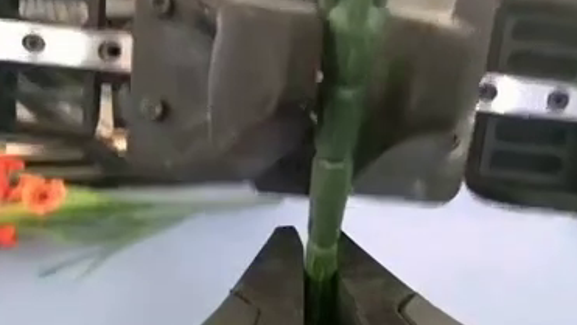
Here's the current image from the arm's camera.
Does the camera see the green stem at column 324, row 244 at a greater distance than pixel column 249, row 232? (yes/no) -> No.
